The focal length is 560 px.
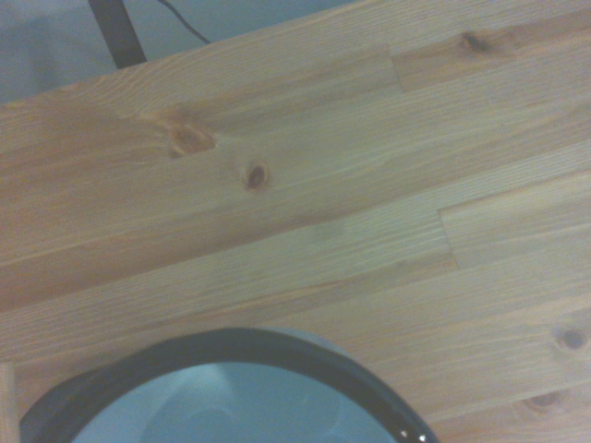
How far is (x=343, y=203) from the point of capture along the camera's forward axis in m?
0.414

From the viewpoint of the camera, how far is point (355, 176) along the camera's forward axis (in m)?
0.417

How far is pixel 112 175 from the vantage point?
0.435m

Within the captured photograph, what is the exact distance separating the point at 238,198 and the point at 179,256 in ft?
0.201

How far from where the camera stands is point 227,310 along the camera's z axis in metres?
0.407

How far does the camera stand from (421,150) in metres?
0.416

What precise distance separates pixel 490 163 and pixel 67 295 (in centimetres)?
32.6

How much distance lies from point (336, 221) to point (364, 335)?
0.275ft

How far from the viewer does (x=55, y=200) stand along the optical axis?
0.436 metres

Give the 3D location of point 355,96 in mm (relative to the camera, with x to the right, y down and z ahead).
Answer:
(46, -96, 429)

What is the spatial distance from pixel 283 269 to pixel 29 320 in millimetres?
192

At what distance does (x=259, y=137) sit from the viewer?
43.0 cm

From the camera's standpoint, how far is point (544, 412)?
373 millimetres

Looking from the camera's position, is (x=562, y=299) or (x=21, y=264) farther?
(x=21, y=264)

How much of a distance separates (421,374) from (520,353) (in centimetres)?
6.8

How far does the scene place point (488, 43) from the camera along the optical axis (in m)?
0.428

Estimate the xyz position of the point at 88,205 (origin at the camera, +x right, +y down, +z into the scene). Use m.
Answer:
(-0.159, -0.012, 0.433)

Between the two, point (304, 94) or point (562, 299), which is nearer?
point (562, 299)

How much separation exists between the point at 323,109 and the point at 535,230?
17.7 cm

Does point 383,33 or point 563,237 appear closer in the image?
point 563,237

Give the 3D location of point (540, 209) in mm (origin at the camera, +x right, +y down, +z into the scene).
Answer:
(173, -8, 399)
